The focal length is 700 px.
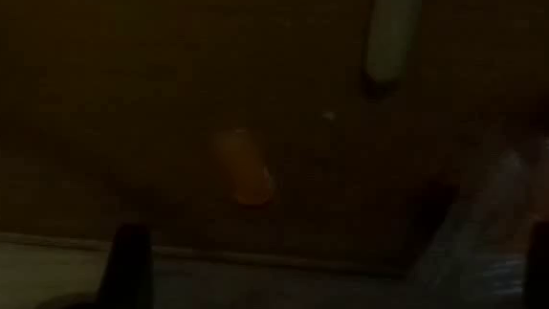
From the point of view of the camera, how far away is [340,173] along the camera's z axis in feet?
0.72

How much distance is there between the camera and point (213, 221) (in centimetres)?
22.9

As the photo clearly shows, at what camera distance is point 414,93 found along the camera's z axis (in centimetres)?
20.1

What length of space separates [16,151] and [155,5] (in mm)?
66

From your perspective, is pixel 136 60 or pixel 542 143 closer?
pixel 136 60

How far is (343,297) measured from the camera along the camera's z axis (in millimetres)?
240

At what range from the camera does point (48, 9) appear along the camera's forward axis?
0.17 metres

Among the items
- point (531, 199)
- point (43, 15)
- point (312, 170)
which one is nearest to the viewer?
point (43, 15)

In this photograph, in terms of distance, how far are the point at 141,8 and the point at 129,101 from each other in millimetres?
30

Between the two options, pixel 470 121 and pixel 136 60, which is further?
pixel 470 121

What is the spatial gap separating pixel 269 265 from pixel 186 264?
29 millimetres

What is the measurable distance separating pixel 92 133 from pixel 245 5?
6.1cm

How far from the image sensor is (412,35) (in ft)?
0.60

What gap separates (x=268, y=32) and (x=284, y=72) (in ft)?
0.04

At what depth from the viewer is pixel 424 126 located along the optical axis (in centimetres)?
20.9

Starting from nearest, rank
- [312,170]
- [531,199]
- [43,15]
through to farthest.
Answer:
[43,15] < [531,199] < [312,170]

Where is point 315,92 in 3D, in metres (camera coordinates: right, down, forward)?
(0.011, -0.017, 0.198)

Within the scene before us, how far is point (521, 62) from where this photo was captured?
0.20m

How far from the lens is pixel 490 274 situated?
0.19 m

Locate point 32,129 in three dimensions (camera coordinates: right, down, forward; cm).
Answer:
(-7.1, -0.7, 20.0)

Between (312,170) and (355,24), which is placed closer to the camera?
(355,24)

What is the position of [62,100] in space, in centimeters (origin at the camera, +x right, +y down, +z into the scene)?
(-6.0, -1.5, 19.4)

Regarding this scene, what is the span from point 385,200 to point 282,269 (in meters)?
0.04
